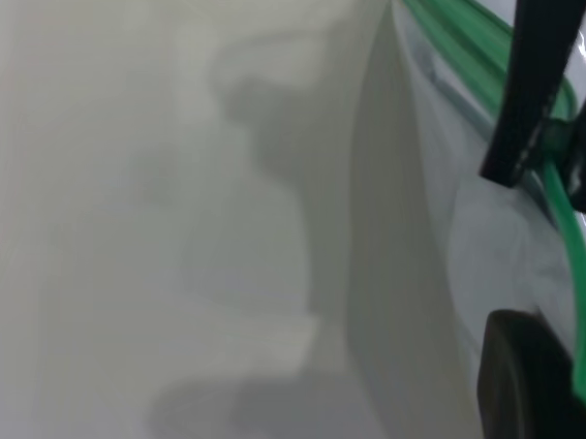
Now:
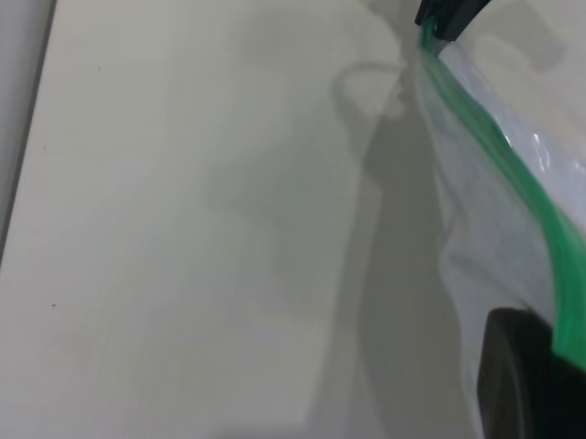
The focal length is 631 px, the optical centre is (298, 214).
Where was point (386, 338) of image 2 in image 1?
[286, 362]
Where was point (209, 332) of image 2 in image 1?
[67, 374]
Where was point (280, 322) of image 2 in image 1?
[157, 354]
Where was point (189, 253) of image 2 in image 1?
[38, 276]
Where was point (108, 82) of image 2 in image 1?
out of view
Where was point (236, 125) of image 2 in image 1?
[92, 110]
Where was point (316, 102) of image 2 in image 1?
[192, 78]
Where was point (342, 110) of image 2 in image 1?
[224, 85]
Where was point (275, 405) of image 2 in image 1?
out of view
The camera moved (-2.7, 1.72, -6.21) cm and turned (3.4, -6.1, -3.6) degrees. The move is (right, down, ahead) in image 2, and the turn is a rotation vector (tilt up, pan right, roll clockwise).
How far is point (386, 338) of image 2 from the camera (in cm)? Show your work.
Match in image 1: (286, 362)
Lens distortion: small
With the camera's turn undone = (286, 362) rotated by (-3.4, 6.1, 3.6) degrees = (343, 404)
Parallax in y = 404 - 338 = 66 px
Pixels from centre = 404 - 214 = 190 px
Depth = (focal length · move down - pixels from centre · move ahead) / parallax = (631 · 1.72 - 190 · (-6.21)) / 66 = (1085.32 - (-1179.9)) / 66 = 2265.22 / 66 = 34.3 cm
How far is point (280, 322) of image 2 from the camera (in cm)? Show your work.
Match in image 1: (157, 354)
Lens distortion: small
With the camera's turn undone = (157, 354) rotated by (-3.4, 6.1, 3.6) degrees = (215, 384)
Parallax in x = 215 - 280 = -65 px
Pixels from centre = 215 - 298 = -83 px
Depth = (focal length · move right - pixels from centre · move ahead) / parallax = (631 · (-2.7) - (-83) · (-6.21)) / (-65) = (-1703.7 - 515.43) / (-65) = -2219.13 / (-65) = 34.1 cm
